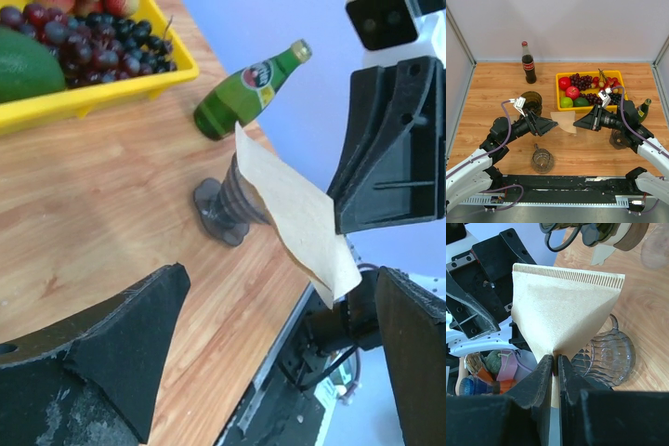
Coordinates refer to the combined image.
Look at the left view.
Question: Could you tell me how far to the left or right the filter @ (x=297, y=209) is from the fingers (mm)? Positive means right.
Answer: +10

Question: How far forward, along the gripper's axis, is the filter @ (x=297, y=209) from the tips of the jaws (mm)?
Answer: 43

